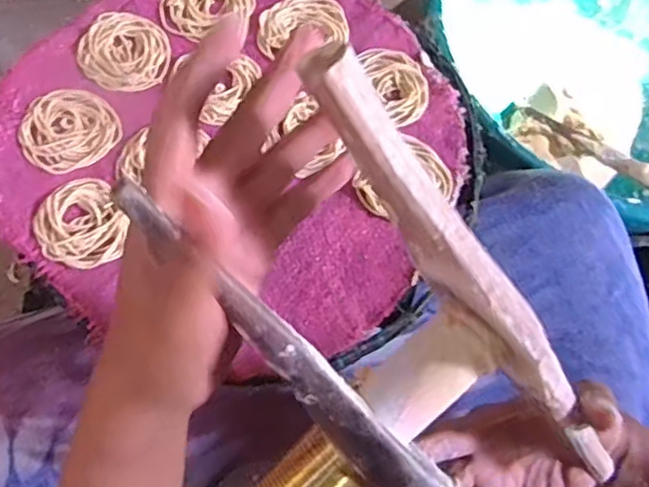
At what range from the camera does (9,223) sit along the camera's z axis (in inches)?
15.96

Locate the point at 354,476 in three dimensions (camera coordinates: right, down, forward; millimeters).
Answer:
(11, 99, 274)

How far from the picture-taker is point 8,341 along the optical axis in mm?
426

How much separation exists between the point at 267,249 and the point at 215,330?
58mm

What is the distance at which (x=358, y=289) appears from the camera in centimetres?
43.7

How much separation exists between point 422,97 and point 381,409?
0.293 metres

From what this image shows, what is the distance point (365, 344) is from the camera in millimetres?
421

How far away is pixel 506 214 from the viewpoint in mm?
515

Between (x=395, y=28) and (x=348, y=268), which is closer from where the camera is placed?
(x=348, y=268)

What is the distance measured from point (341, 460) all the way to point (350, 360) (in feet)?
0.464

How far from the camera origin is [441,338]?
28.2cm

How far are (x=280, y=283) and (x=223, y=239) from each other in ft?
0.588

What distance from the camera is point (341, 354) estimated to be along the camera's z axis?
0.413 metres

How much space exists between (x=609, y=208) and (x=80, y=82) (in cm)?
43.1

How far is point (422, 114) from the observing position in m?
0.502

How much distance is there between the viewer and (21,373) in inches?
16.49

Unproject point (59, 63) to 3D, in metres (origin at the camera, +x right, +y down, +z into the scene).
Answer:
(-0.210, -0.142, 0.463)

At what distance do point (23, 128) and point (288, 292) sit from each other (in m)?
0.231

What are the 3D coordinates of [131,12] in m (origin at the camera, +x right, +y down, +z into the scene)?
(-0.162, -0.192, 0.493)
